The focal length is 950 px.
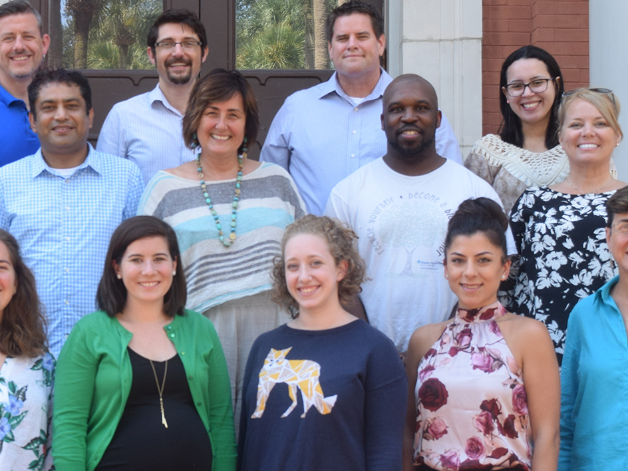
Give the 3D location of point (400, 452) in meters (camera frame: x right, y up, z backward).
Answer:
(0.26, -0.66, -2.95)

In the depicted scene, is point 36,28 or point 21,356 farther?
point 36,28

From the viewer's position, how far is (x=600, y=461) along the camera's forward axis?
3.09 meters

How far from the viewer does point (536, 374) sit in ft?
10.0

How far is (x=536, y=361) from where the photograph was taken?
306cm

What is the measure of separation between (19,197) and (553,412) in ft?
6.59

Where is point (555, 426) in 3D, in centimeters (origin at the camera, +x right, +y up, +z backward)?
(75, -60, -306)

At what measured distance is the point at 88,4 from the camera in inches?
253

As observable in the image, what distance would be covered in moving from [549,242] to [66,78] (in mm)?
1917

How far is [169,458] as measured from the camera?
9.55 ft

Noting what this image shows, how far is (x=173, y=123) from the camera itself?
4.15m

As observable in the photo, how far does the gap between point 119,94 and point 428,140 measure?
11.1ft

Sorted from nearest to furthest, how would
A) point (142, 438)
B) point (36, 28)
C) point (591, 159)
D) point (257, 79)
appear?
point (142, 438) → point (591, 159) → point (36, 28) → point (257, 79)

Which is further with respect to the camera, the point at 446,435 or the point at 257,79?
the point at 257,79

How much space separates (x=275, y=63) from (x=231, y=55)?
1.04 feet

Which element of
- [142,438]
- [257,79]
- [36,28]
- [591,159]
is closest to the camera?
[142,438]

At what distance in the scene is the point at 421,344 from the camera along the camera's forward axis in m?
3.21

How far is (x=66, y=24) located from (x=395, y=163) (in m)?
3.63

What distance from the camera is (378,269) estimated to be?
3469 mm

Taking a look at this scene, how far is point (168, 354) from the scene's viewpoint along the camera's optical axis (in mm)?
3036

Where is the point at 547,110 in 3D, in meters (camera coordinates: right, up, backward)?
(0.98, 0.53, -4.15)

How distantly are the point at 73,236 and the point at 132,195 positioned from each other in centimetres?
32

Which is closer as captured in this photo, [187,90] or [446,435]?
[446,435]
